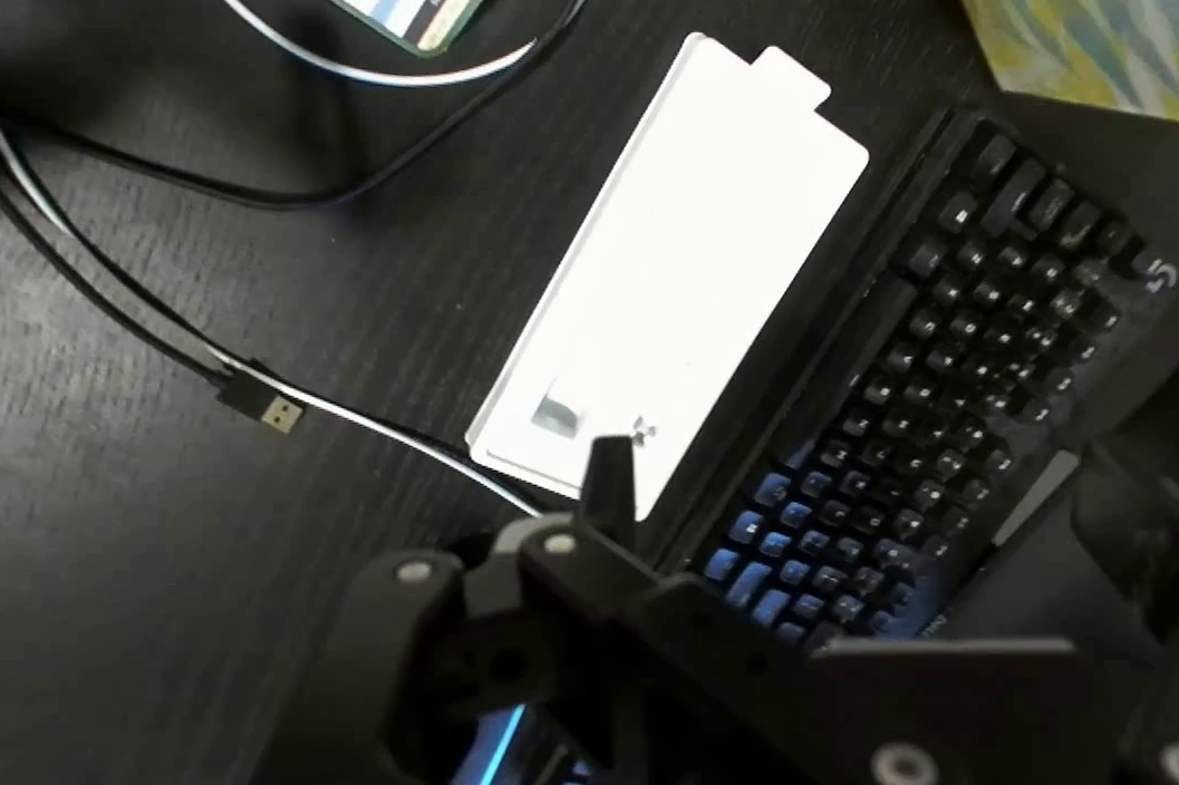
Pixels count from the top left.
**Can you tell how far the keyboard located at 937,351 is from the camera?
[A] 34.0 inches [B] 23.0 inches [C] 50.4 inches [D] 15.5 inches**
[D] 15.5 inches

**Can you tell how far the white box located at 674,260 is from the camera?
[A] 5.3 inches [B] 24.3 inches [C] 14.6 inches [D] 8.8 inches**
[C] 14.6 inches

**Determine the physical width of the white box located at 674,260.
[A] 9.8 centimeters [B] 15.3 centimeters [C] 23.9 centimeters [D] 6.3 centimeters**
[A] 9.8 centimeters

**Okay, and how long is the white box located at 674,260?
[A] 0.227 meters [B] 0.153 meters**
[A] 0.227 meters

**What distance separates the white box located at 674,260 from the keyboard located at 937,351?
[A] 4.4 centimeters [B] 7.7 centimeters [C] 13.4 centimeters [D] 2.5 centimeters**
[C] 13.4 centimeters

